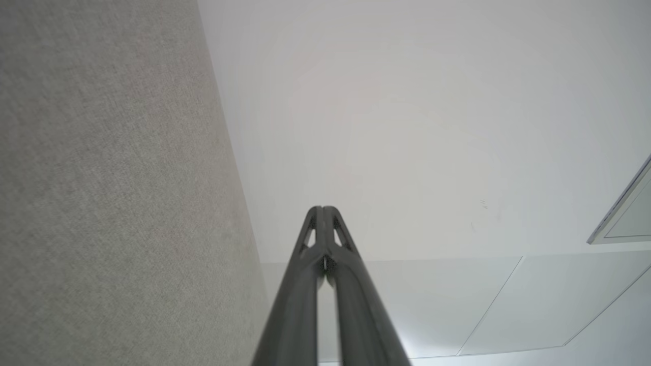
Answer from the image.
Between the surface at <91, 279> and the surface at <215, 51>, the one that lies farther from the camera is the surface at <215, 51>.
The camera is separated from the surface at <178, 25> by 25.8 centimetres.
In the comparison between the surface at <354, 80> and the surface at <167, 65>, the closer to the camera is the surface at <167, 65>.
